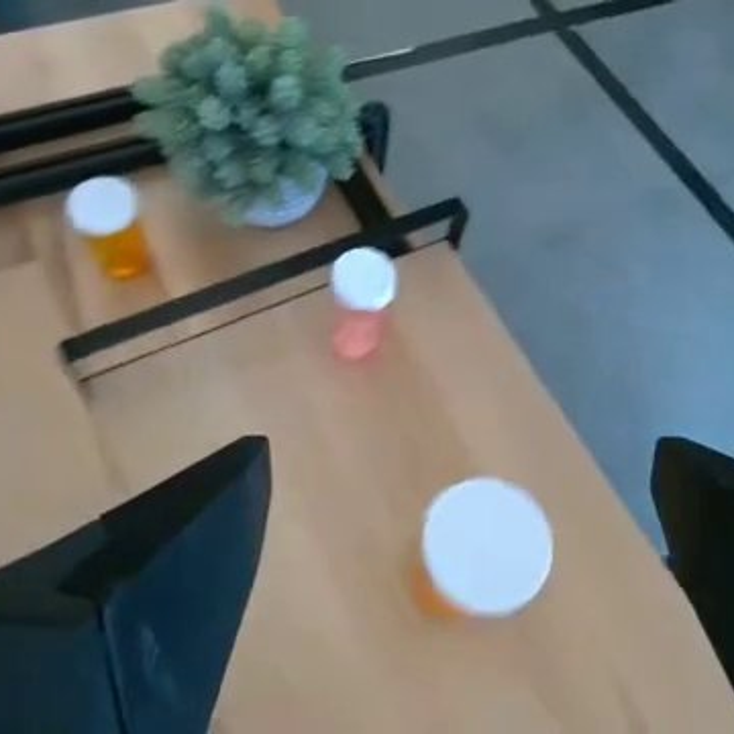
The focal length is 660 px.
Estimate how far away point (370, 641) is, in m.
0.267
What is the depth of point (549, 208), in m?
1.612
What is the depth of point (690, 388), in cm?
142.0
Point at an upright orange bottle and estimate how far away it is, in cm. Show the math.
Pixel: (484, 549)
Edge pixels: (483, 478), (483, 616)
Size in the image = 616 − 478 = 138 px
True size ≈ 4.6 cm
Depth = focal length × true size / size in the image = 660 × 4.6 / 138 = 22.0 cm
